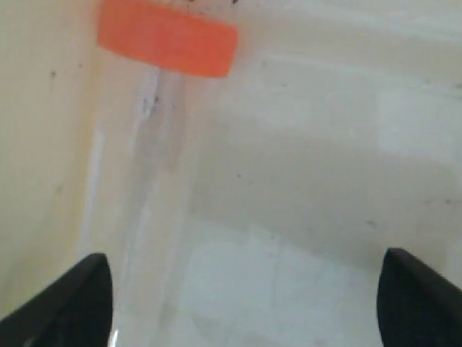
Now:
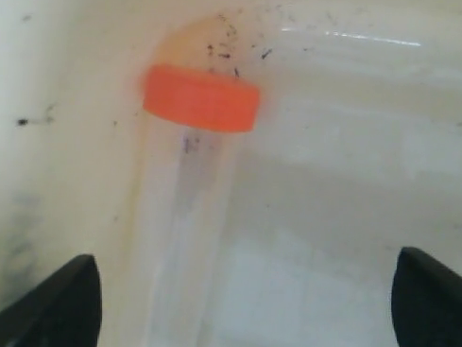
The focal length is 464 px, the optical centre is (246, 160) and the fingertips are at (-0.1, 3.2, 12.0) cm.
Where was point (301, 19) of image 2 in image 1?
out of view
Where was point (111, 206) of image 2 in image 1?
[51, 174]
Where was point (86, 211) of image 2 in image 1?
[19, 181]
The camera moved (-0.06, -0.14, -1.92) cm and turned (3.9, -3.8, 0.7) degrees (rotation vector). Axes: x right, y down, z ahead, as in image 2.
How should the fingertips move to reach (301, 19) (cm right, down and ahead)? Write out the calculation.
In image 1: out of view, so can't triangulate
Estimated depth ≈ 14.0 cm
Right of the camera = (x − centre x) × depth ÷ focal length = (301 − 246) × 14.0 ÷ 464 = 1.7 cm
Down from the camera = (y − centre y) × depth ÷ focal length = (19 − 160) × 14.0 ÷ 464 = -4.3 cm
Offset = (right, down, depth) − fingertips = (1.7, -4.3, 14.0) − (-0.1, 3.2, 12.0) = (1.8, -7.5, 2.0) cm
If I closed now, would that point be between the fingertips? no
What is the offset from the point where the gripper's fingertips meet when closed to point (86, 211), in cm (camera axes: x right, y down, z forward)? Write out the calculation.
In image 1: (19, 181)
Lens distortion: small
With the camera's turn undone = (19, 181) rotated by (-3.9, 3.8, -0.7) degrees = (55, 214)
Disparity in x = 55 − 86 = -31 px
Pixels from centre = 55 − 246 = -191 px
Depth = (focal length × move right − pixels from centre × move ahead) ÷ disparity = (464 × (-0.06) − (-191) × (-1.92)) ÷ (-31) = (-27.84 − 366.72) ÷ (-31) = -394.56 ÷ (-31) = 12.7 cm
Right of the camera = (x − centre x) × depth ÷ focal length = (86 − 246) × 12.7 ÷ 464 = -4.4 cm
Down from the camera = (y − centre y) × depth ÷ focal length = (211 − 160) × 12.7 ÷ 464 = 1.4 cm
Offset = (right, down, depth) − fingertips = (-4.4, 1.4, 12.7) − (-0.1, 3.2, 12.0) = (-4.3, -1.8, 0.7) cm
If I closed now, would that point be between the fingertips? maybe
